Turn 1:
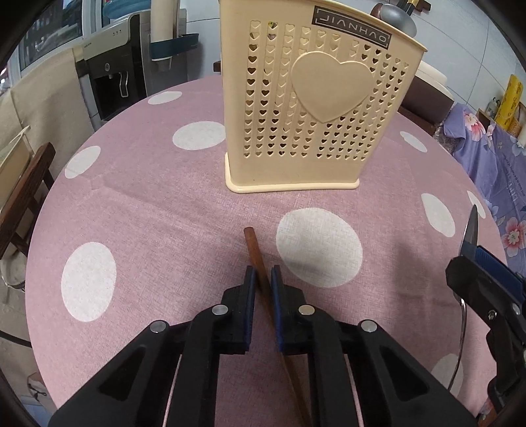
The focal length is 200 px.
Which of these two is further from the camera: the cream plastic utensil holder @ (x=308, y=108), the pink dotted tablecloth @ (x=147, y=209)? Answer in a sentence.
Between the cream plastic utensil holder @ (x=308, y=108) and the pink dotted tablecloth @ (x=147, y=209), the more distant from the lens is the pink dotted tablecloth.
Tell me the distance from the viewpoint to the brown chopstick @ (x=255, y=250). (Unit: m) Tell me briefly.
The depth of the brown chopstick @ (x=255, y=250) is 0.137 m.
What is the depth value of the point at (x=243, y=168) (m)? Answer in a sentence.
In camera coordinates, the point at (x=243, y=168) has a depth of 0.153 m.
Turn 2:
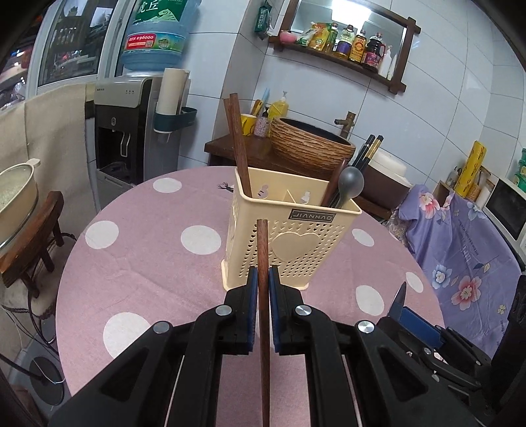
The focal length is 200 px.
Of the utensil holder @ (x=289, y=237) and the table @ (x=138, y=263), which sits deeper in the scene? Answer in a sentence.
Of the utensil holder @ (x=289, y=237) and the table @ (x=138, y=263), the one sitting further away is the table.
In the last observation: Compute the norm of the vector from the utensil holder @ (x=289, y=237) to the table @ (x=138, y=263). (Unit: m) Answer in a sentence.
In the real scene, the utensil holder @ (x=289, y=237) and the table @ (x=138, y=263) are separated by 0.222 m, point to point.
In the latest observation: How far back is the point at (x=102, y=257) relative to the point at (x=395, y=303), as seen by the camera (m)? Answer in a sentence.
The point at (x=102, y=257) is farther from the camera than the point at (x=395, y=303) by 0.106 m.
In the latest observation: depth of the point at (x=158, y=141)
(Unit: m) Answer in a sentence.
From where the picture was taken, the point at (x=158, y=141) is about 0.674 m away.
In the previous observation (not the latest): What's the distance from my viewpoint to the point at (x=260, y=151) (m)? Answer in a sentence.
In camera coordinates, the point at (x=260, y=151) has a depth of 0.142 m.
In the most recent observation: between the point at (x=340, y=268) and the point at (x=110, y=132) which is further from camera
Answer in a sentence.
Checking the point at (x=340, y=268) against the point at (x=110, y=132), the farther from the camera turns out to be the point at (x=110, y=132).
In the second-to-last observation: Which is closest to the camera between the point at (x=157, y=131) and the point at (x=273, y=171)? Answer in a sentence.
Measured from the camera, the closer of the point at (x=157, y=131) and the point at (x=273, y=171) is the point at (x=273, y=171).
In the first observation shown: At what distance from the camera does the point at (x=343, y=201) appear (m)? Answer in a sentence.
The distance from the camera to the point at (x=343, y=201) is 0.176 m.
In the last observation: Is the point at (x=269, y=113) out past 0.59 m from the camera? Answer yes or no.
Yes
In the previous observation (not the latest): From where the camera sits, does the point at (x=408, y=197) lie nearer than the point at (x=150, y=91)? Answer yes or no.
Yes
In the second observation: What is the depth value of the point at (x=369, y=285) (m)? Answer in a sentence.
Looking through the camera, the point at (x=369, y=285) is about 0.339 m away.
